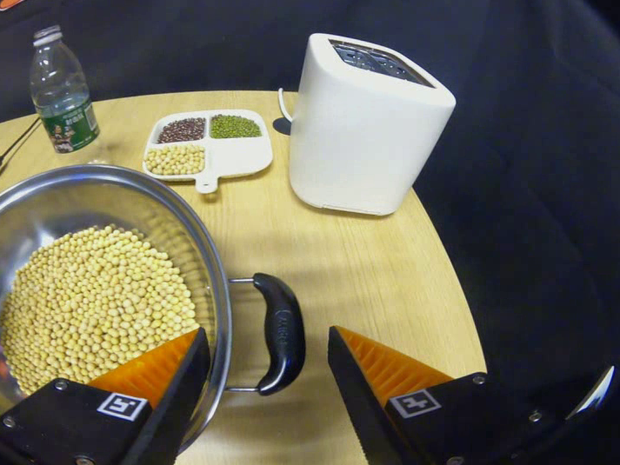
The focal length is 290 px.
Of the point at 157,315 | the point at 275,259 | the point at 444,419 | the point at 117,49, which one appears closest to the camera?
the point at 444,419

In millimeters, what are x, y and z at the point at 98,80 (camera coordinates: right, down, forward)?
(-431, -384, 407)

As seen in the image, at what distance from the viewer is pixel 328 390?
0.176 metres

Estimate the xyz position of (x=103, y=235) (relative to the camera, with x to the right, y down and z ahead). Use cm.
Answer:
(-17.3, 0.3, 19.8)

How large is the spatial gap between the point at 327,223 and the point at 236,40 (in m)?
0.469

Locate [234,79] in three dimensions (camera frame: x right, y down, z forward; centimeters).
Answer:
(-14.2, -36.6, 50.8)

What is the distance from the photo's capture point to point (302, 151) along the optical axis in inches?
10.04

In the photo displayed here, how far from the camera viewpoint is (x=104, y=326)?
0.516 ft

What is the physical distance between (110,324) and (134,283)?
4.2cm

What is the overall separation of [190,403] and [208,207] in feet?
0.708

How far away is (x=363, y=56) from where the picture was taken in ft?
0.914

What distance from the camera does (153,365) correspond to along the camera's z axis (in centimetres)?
9.2

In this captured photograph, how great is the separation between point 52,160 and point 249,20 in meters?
0.455

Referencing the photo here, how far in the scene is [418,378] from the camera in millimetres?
91

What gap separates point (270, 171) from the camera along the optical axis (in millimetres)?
319

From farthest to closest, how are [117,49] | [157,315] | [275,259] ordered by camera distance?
[117,49], [275,259], [157,315]

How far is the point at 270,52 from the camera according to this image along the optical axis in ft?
1.554

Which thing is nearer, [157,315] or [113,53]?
[157,315]

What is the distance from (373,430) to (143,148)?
15.73 inches

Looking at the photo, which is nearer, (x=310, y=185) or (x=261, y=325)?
(x=261, y=325)

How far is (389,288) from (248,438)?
0.177 metres

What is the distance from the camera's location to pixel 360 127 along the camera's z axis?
0.705 ft
